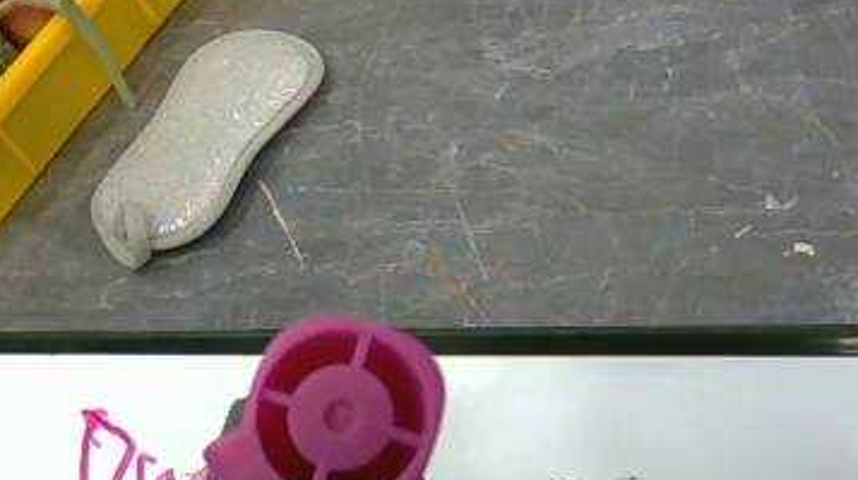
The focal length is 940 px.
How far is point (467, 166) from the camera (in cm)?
44.0
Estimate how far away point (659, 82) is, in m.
0.426
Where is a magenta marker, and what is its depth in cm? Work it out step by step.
Position in the image: (340, 418)
Edges: (247, 406), (432, 446)
Apparent size = √((432 − 247)² + (446 − 406)²) = 189 px
Actual size ≈ 1.7 cm
Depth = focal length × actual size ÷ apparent size = 940 × 1.7 ÷ 189 = 8.5 cm
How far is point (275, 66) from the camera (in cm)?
50.8
